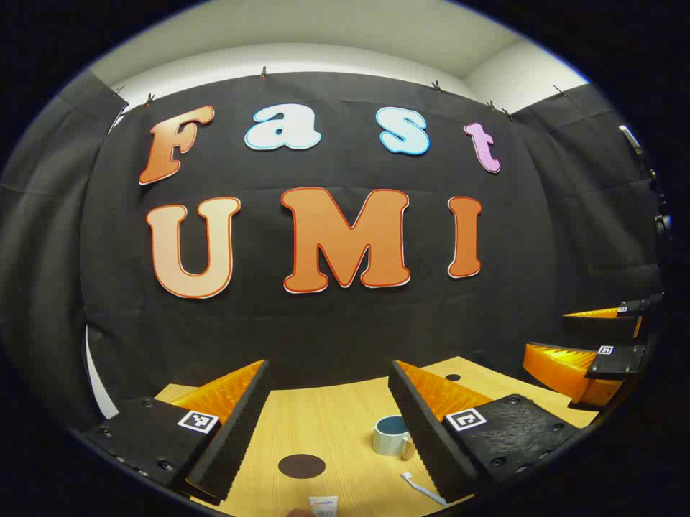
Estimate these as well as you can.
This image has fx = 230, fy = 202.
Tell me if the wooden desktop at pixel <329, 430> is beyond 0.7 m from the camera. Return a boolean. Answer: False
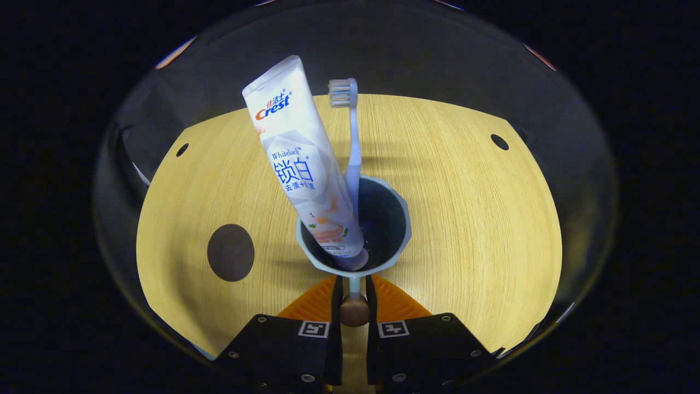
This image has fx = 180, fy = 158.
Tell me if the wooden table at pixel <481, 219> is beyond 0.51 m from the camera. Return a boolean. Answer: False
